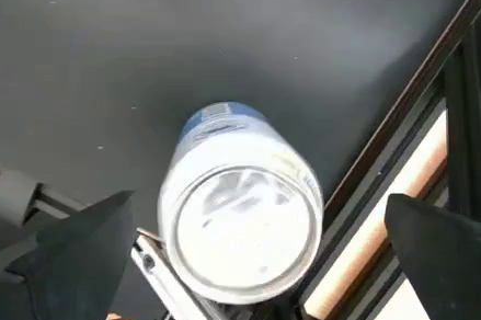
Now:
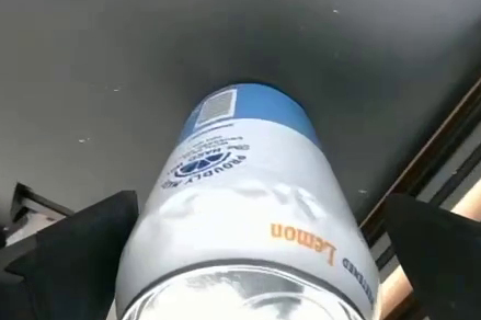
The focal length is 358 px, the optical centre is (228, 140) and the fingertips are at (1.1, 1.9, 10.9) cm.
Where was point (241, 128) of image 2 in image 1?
[235, 119]
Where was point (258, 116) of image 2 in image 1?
[243, 116]
